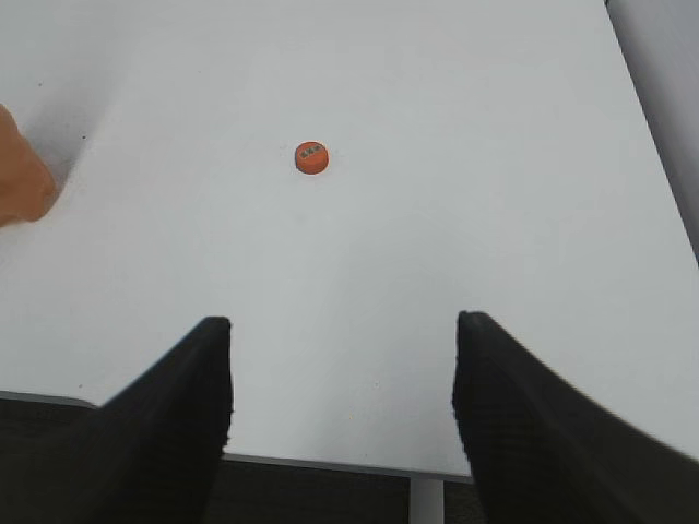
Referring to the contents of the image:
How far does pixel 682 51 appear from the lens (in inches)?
21.84

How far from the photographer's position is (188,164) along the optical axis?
18.52 inches

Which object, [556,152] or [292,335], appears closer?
[292,335]

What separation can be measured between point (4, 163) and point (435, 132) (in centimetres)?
35.2

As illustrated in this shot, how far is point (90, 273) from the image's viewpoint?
0.402 meters

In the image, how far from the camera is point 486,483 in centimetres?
10.0

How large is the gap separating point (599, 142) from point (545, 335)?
0.221 m

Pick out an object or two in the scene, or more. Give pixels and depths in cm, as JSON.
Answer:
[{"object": "cap", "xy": [311, 158], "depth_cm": 45.9}]

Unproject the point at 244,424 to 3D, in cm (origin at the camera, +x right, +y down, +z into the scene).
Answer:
(-6.9, 11.6, 34.1)

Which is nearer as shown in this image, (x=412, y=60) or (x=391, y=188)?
(x=391, y=188)

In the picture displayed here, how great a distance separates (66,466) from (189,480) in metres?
0.027

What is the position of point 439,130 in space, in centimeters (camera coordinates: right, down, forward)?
(8.3, -10.5, 50.7)

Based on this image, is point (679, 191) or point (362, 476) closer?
point (362, 476)

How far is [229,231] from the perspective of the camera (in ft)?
1.407

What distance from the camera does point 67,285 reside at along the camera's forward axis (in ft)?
1.299

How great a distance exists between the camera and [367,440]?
13.32 inches

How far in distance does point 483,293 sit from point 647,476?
1.139ft

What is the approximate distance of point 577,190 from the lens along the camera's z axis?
0.470 metres
